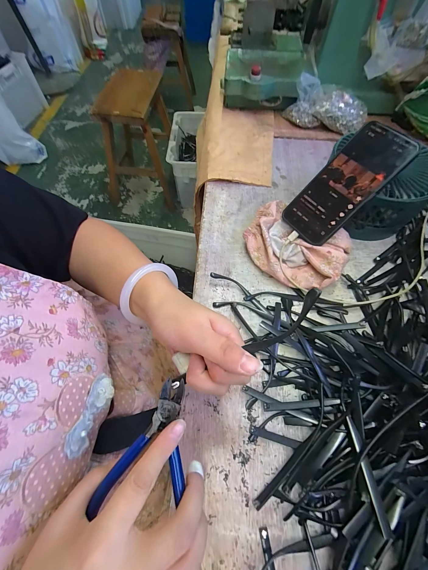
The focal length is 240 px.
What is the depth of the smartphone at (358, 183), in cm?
32.7
